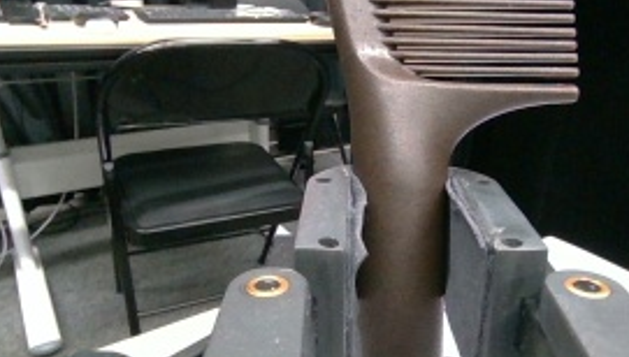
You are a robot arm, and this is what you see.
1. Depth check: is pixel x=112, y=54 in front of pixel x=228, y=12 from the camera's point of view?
Yes.
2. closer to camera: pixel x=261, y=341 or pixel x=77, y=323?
When pixel x=261, y=341 and pixel x=77, y=323 are compared by distance to the camera, the closer is pixel x=261, y=341.
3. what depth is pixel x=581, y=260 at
Seen from the camera, pixel x=581, y=260 lies at a depth of 48.6 cm.
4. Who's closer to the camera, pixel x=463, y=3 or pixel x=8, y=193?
Between pixel x=8, y=193 and pixel x=463, y=3, the nearer to the camera turns out to be pixel x=463, y=3.
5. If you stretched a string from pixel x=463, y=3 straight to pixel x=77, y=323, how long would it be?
A string stretched from pixel x=463, y=3 to pixel x=77, y=323 would measure 149.2 cm.
